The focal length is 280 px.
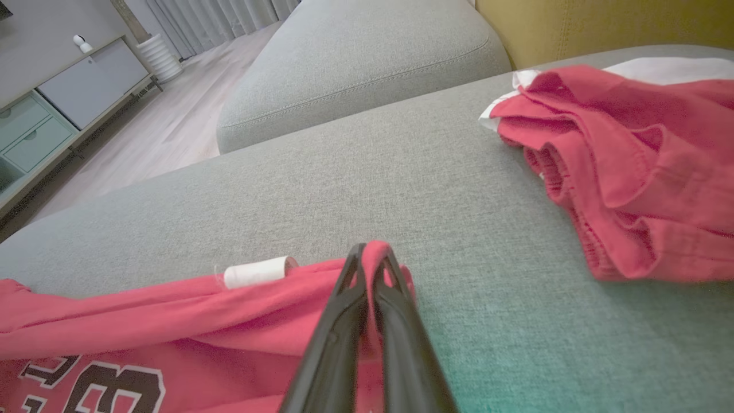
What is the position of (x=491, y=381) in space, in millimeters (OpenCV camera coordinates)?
(50, 61, 112)

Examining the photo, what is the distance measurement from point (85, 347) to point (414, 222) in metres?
0.169

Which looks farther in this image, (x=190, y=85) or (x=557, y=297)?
(x=190, y=85)

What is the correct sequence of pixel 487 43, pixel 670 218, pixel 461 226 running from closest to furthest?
pixel 670 218, pixel 461 226, pixel 487 43

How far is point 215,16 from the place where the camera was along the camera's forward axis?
3.027 meters

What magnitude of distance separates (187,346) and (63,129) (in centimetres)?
254.0

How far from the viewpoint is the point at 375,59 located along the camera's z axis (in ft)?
1.508

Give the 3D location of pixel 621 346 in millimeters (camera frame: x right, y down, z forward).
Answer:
(100, 46, 107)

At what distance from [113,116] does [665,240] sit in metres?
3.373

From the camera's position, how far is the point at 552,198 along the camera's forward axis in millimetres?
141

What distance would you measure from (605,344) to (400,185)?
0.449ft

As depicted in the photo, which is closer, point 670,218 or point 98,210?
point 670,218

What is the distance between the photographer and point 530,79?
0.554 feet

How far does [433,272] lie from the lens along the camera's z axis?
14.7 cm

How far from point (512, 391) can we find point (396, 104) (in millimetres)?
281

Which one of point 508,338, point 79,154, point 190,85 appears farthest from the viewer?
point 190,85

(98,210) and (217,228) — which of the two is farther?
(98,210)

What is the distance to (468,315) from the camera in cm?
12.9

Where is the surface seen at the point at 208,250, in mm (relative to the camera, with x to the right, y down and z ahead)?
(-118, 16, 208)

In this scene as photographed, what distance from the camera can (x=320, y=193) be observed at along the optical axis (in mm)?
215

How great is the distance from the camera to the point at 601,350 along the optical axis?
0.108 meters

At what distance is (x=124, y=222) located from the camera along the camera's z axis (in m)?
0.287

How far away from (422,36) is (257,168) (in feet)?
1.219
